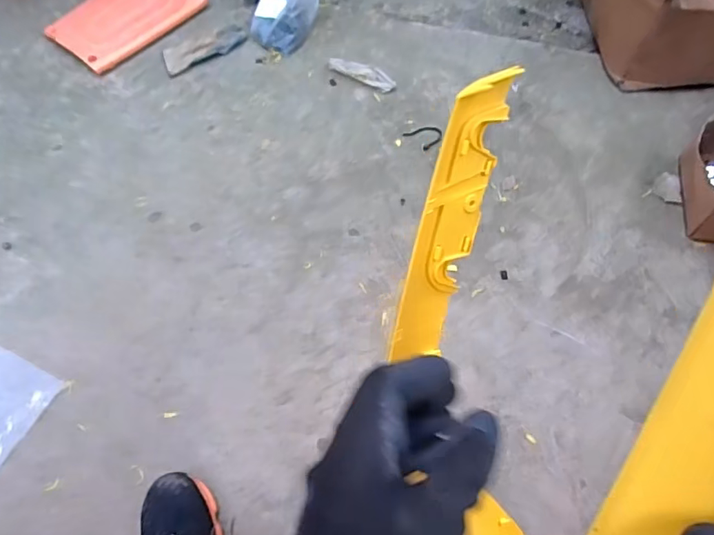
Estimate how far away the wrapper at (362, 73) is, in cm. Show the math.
Edges: (329, 58), (396, 87)
Actual size ≈ 16.1 cm
Size in pixels = √((396 - 329)² + (87 - 58)²) = 73 px
Focal length ≈ 500 px
Distance from the camera = focal length × actual size / size in pixels = 500 × 16.1 / 73 = 110.3 cm
